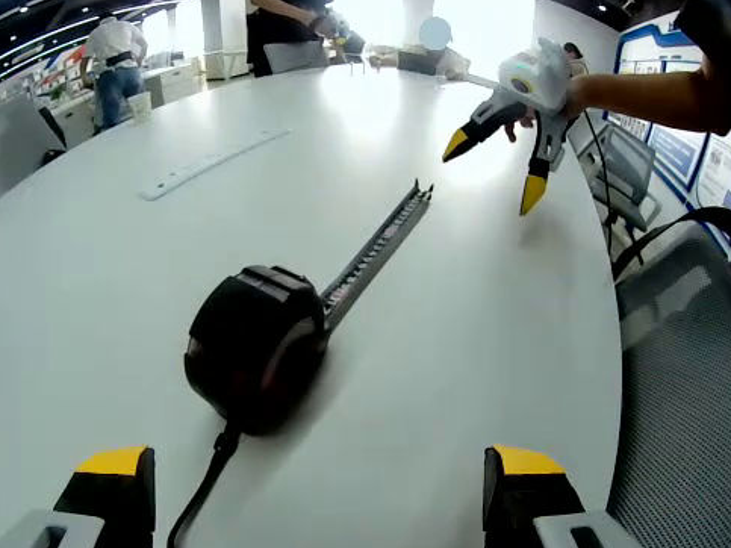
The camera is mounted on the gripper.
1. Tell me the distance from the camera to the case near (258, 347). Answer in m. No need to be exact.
0.13 metres
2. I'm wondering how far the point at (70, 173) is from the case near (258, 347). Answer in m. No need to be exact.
0.70 metres
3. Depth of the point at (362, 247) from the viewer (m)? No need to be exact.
0.31 metres
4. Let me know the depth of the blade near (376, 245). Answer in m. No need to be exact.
0.31 metres
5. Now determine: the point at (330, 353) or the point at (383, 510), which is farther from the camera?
the point at (330, 353)
